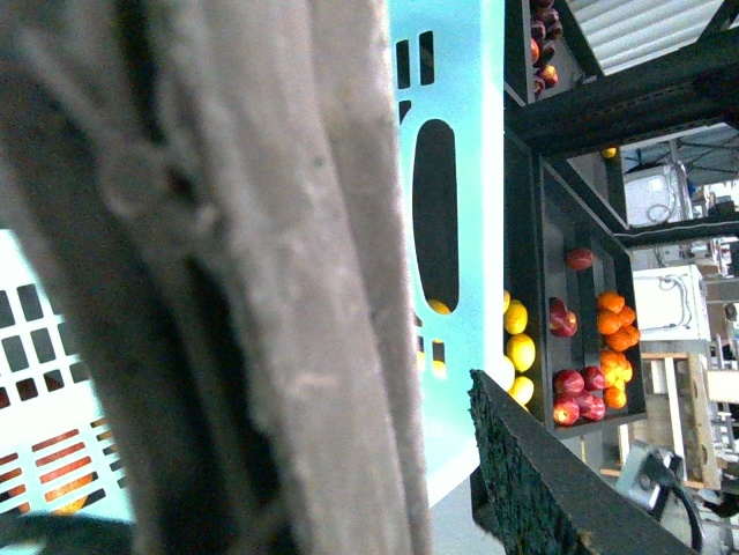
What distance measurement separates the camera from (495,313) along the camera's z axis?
0.862ft

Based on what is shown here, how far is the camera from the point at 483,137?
0.800 ft

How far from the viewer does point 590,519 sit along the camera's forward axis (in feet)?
0.20

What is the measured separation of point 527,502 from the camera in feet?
0.25

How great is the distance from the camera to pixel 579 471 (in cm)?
7.1

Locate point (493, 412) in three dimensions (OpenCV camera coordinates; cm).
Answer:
(2.4, 2.5, 8.9)

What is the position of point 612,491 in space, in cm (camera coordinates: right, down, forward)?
(3.6, 3.1, 6.7)

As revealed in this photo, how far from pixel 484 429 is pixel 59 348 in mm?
266

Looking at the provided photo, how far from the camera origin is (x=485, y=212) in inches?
9.95

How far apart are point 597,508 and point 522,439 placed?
0.02m

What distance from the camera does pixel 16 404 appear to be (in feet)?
0.81

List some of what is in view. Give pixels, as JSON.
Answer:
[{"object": "handle", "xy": [435, 214]}]

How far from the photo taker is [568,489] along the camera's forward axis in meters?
0.07

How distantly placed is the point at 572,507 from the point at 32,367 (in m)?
0.29
